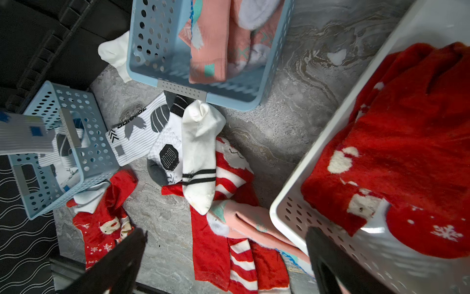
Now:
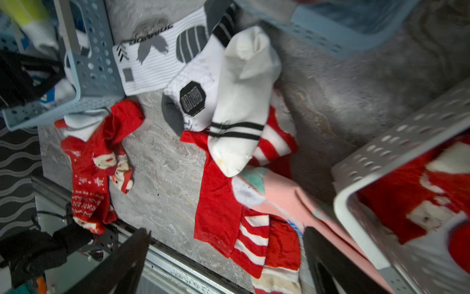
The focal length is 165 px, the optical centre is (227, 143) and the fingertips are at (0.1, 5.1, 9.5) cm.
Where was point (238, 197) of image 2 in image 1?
[213, 230]
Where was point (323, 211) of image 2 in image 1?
[263, 225]
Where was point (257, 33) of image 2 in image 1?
[200, 103]
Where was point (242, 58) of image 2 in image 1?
[196, 120]
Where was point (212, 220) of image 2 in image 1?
[207, 257]
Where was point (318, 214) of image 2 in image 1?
[260, 228]
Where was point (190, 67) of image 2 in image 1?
[162, 135]
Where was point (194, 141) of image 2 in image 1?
[172, 192]
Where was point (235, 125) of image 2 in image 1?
[196, 173]
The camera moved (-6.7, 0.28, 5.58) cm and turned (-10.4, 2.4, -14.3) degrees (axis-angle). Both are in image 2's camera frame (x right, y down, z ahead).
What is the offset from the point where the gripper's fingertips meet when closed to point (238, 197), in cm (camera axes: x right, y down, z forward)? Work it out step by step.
Match in image 1: (213, 230)
Lens distortion: small
Without the rotation = (213, 230) rotated by (10.4, -2.4, 14.3) degrees = (191, 189)
Shift in x = 191 - 238 = -47 px
Pixels from centre = 191 - 227 = -36 px
Depth = (focal length * move right - pixels from centre * move ahead) / shift = (165 * (-6.7) - (-36) * 5.58) / (-47) = (-1105.5 - (-200.88)) / (-47) = -904.62 / (-47) = 19.2 cm
Right of the camera ~ 1.3 cm
Down from the camera ~ 5.8 cm
Offset = (right, down, depth) - fingertips = (1.3, 5.8, 19.2) - (0.1, 5.1, 9.5) = (1.2, 0.7, 9.7) cm
If I closed now, would that point be between the fingertips? no
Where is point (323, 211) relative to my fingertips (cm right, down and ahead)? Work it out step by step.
Match in image 1: (263, 225)
Lens distortion: small
Without the rotation = (263, 225) rotated by (10.4, -2.4, 14.3) degrees = (237, 195)
Shift in x = 237 - 323 = -86 px
Pixels from centre = 237 - 227 = 10 px
Depth = (focal length * move right - pixels from centre * move ahead) / shift = (165 * (-6.7) - 10 * 5.58) / (-86) = (-1105.5 - 55.8) / (-86) = -1161.3 / (-86) = 13.5 cm
Right of the camera ~ 7.8 cm
Down from the camera ~ 5.2 cm
Offset = (right, down, depth) - fingertips = (7.8, 5.2, 13.5) - (0.1, 5.1, 9.5) = (7.7, 0.1, 4.0) cm
If I closed now, would that point be between the fingertips? no
